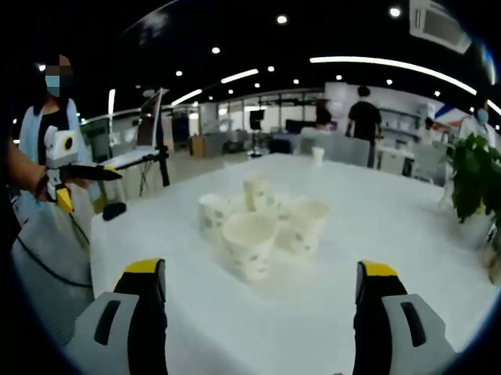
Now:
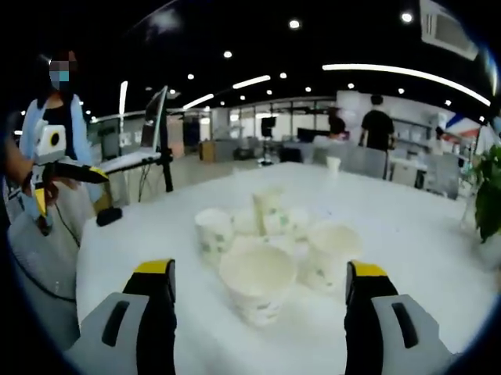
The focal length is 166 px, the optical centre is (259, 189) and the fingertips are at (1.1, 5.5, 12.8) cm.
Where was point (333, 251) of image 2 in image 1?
[307, 219]
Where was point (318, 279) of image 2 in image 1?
[299, 244]
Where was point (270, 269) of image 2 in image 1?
[258, 229]
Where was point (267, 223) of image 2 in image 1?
[256, 203]
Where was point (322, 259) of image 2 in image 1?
[299, 226]
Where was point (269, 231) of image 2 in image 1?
[258, 209]
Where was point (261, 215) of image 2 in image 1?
[251, 197]
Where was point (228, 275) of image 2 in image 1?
[228, 233]
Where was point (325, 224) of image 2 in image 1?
[302, 201]
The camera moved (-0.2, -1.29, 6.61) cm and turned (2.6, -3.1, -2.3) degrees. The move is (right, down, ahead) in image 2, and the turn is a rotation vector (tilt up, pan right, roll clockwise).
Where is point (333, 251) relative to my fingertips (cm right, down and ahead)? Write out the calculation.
Same point in image 1: (307, 219)
Lens distortion: too large to triangulate
Estimated depth: about 16.8 cm
Right of the camera: about 8.5 cm
Down from the camera: about 7.1 cm
Offset = (right, down, depth) - fingertips = (8.5, 7.1, 16.8) - (1.1, 5.5, 12.8) = (7.4, 1.6, 4.0) cm
Between the fingers? no
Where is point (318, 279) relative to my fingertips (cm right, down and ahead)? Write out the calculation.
Same point in image 1: (299, 244)
Lens distortion: too large to triangulate
Estimated depth: about 18.5 cm
Right of the camera: about 7.9 cm
Down from the camera: about 11.9 cm
Offset = (right, down, depth) - fingertips = (7.9, 11.9, 18.5) - (1.1, 5.5, 12.8) = (6.8, 6.4, 5.7) cm
Between the fingers? no
